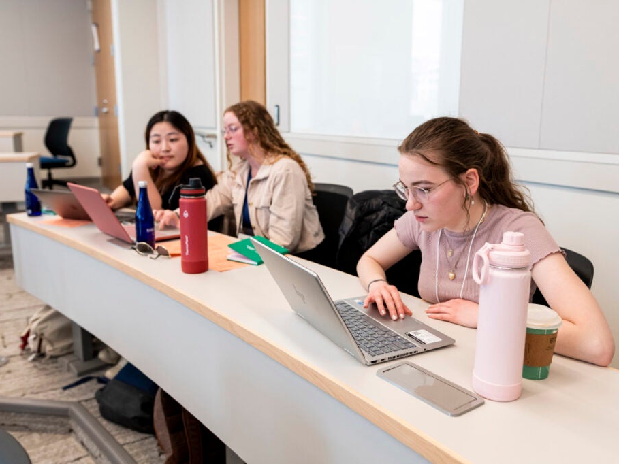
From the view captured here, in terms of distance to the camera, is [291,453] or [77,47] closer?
[291,453]

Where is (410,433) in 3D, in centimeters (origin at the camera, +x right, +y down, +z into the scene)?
(14, 28, 75)

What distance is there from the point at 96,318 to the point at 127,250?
0.29 metres

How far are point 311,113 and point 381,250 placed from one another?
1.70 metres

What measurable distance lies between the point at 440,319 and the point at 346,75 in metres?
1.87

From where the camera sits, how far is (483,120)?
196 cm

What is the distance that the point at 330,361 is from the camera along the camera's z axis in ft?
3.17

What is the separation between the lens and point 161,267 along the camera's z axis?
5.09 ft

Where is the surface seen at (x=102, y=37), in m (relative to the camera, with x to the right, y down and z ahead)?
(-2.44, -2.30, 6.39)

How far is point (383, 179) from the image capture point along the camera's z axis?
2532 millimetres

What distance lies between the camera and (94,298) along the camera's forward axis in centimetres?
184

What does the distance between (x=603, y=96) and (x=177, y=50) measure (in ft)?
12.4

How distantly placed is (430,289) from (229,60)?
2934mm

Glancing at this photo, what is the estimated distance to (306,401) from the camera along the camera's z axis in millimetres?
987

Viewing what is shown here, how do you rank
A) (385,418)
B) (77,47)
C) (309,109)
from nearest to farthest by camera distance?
(385,418) < (309,109) < (77,47)

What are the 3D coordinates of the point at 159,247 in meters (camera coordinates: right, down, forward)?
(-0.46, 0.05, 1.67)

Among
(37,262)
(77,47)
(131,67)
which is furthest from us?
(77,47)

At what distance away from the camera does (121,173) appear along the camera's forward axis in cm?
569

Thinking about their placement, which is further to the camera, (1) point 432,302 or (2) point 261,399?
(1) point 432,302

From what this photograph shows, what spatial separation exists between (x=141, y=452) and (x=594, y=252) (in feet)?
5.36

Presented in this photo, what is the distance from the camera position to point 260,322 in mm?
1147

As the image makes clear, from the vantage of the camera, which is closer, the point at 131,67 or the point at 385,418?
the point at 385,418

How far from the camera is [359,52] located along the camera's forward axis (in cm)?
264
